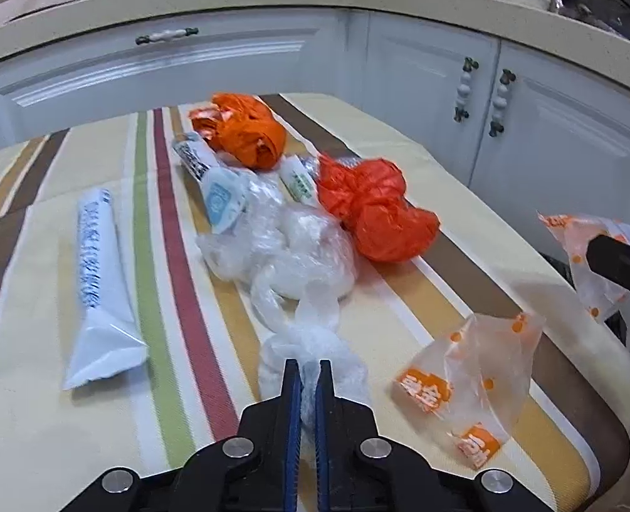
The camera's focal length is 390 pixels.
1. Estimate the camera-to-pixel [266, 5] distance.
about 658 mm
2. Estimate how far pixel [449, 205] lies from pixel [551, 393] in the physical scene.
about 161 mm
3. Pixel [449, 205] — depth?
about 273 mm
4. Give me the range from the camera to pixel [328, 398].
about 100 mm
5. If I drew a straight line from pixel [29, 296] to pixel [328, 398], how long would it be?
about 191 mm
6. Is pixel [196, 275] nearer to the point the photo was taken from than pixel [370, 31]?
yes
